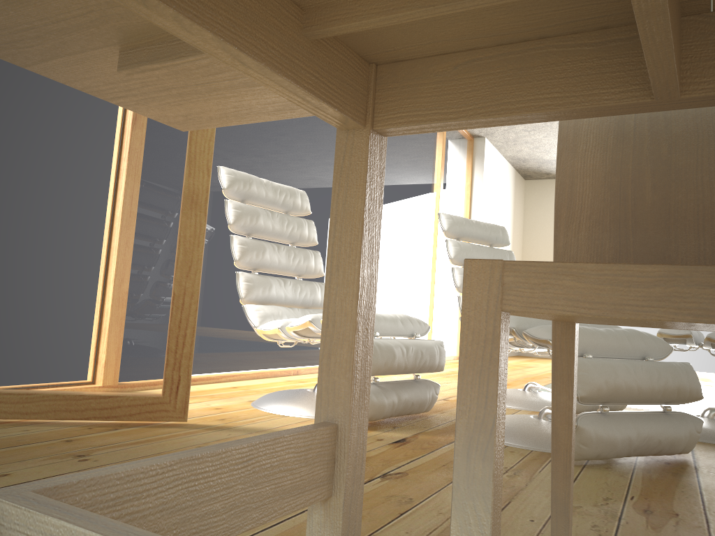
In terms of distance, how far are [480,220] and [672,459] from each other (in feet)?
16.2

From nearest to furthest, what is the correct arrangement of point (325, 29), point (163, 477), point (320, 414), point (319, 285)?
point (163, 477) → point (325, 29) → point (320, 414) → point (319, 285)

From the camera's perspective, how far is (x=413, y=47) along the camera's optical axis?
2.60 feet

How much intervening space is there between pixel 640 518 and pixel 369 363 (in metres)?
0.82

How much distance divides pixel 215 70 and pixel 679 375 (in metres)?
1.68

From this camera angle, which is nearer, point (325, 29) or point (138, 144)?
point (325, 29)

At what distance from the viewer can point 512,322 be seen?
1.99m

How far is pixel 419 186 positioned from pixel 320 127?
5.78 ft

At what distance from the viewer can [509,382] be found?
425 centimetres

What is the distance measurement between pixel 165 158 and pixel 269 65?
4.59ft

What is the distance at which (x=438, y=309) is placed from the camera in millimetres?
5999

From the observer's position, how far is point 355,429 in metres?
0.81

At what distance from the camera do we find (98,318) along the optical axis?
1.86 metres

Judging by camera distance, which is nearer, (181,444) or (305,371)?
(181,444)

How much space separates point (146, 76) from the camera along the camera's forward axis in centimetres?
96

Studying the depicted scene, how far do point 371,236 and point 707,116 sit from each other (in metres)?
0.52

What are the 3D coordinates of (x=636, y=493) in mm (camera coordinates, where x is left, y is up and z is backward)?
(-666, -584, -1479)

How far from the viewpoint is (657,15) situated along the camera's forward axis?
49 cm

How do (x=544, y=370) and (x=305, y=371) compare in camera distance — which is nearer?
(x=305, y=371)

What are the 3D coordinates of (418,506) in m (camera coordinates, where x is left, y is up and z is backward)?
(-0.12, -0.52, -1.25)

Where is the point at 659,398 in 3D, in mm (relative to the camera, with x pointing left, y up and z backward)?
(-914, -450, -1874)

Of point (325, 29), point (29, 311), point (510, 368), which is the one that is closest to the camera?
point (325, 29)

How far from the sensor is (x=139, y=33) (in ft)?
2.66
